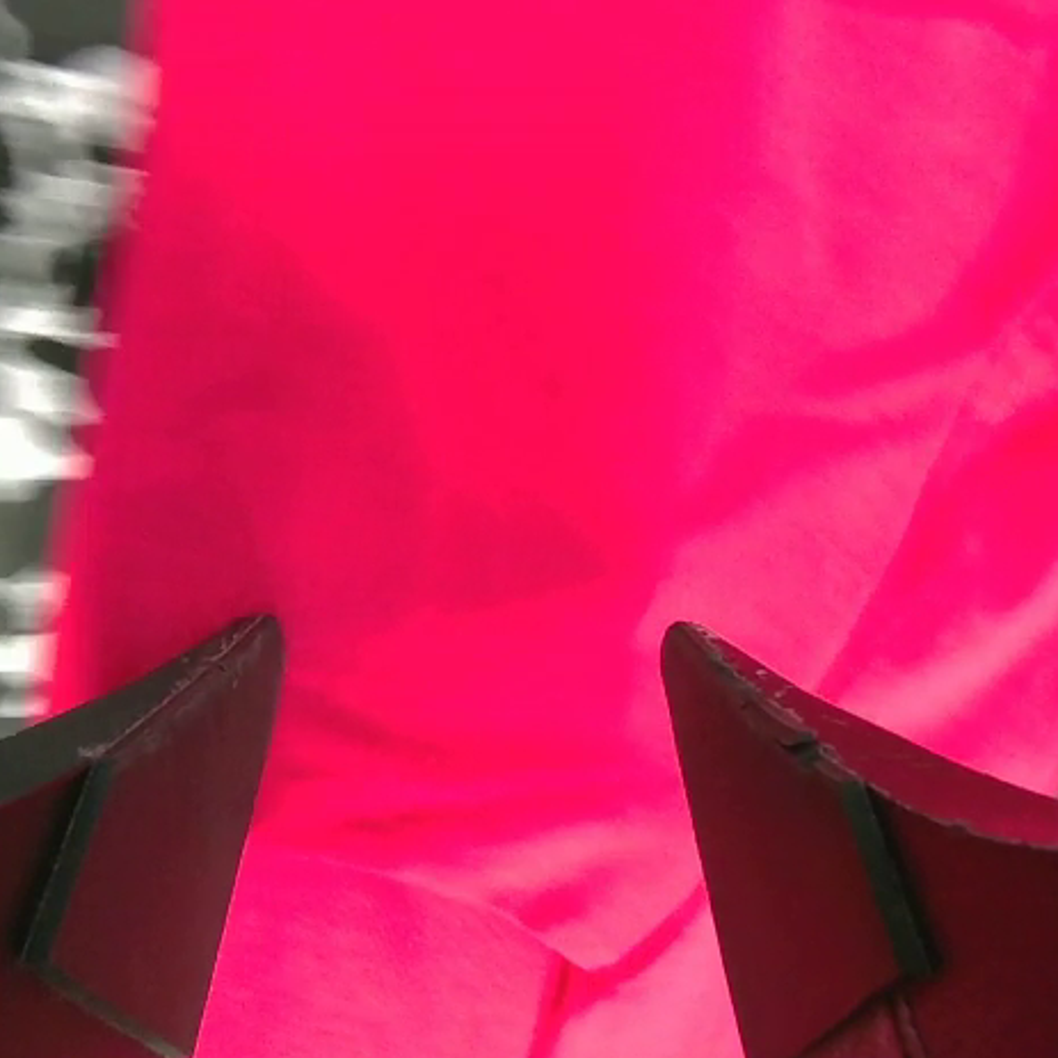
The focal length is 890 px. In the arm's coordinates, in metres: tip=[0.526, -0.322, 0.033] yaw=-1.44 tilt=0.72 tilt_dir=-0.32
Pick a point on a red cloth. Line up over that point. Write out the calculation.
Red cloth: pixel (560, 318)
Spot straight below the gripper: (443, 628)
Offset right in the image: about 0.022 m
Offset up in the image: about 0.055 m
Image right, in the arm's axes = (cos(yaw), sin(yaw)) = (cos(-1.44), sin(-1.44)) = (0.130, -0.991)
Image up, in the arm's axes = (-sin(yaw), cos(yaw)) = (0.991, 0.130)
Move = offset right * image right + offset up * image up = 0.022 * (0.130, -0.991) + 0.055 * (0.991, 0.130) = (0.057, -0.015) m
Goal = tip + move = (0.526, -0.322) + (0.057, -0.015) = (0.583, -0.337) m
Distance to move = sqrt(0.057^2 + (-0.015)^2) = 0.059 m
Lined up to begin with (within 0.02 m)? 0.059 >= 0.02, so no
